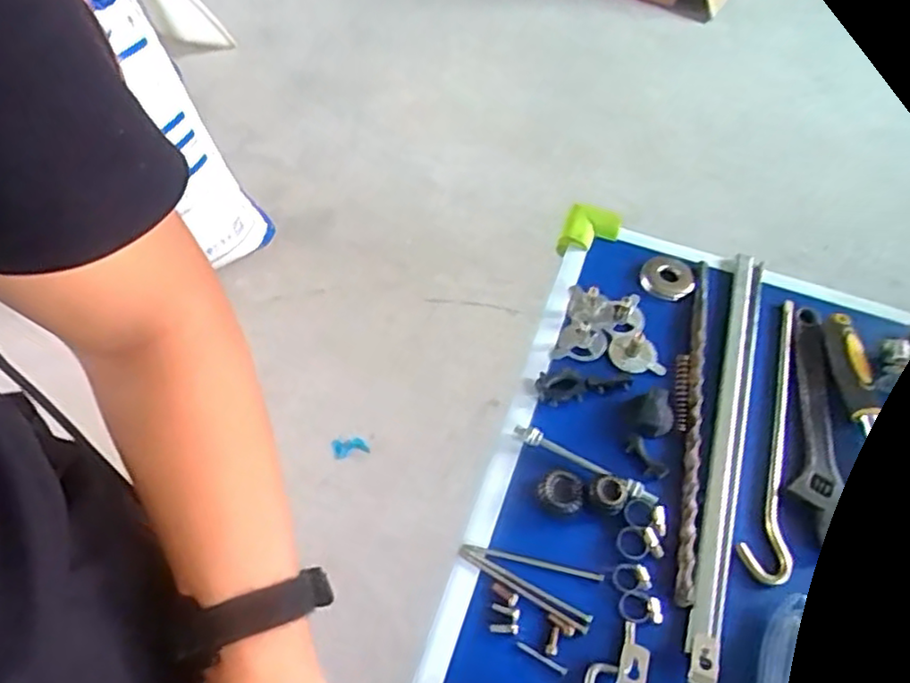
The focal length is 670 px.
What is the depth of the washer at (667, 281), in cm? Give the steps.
Opposite edges: (638, 278), (695, 278)
Actual span: about 5.7 cm
Apparent span = 695 - 638 = 57 px
Depth = focal length * actual span / apparent span = 670 * 5.7 / 57 = 67.0 cm
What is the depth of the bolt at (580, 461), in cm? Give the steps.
Opposite edges: (514, 428), (658, 502)
Actual span: about 13.4 cm
Apparent span = sqrt((658 - 514)^2 + (502 - 428)^2) = 162 px
Depth = focal length * actual span / apparent span = 670 * 13.4 / 162 = 55.4 cm
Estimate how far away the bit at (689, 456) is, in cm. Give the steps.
Opposite edges: (698, 268), (685, 608)
Actual span: about 29.8 cm
Apparent span = sqrt((698 - 685)^2 + (608 - 268)^2) = 340 px
Depth = focal length * actual span / apparent span = 670 * 29.8 / 340 = 58.7 cm
